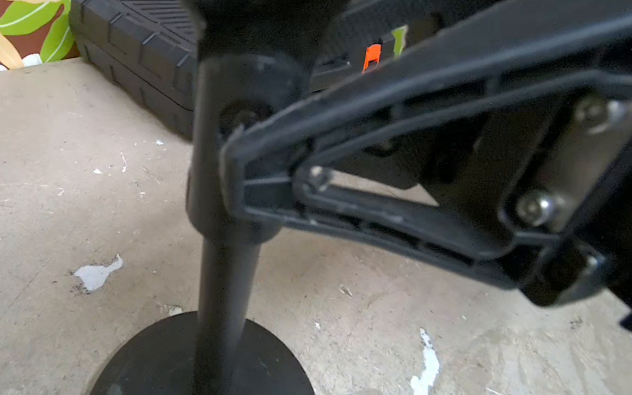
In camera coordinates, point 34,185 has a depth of 10 inches.
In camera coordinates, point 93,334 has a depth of 7 inches.
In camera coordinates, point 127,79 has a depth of 15 inches.
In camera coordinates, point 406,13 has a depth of 4 inches.
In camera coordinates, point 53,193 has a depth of 10 inches.
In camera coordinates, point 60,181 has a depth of 11 inches.
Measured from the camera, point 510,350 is 10 inches away.
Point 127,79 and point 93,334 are 11 inches apart.
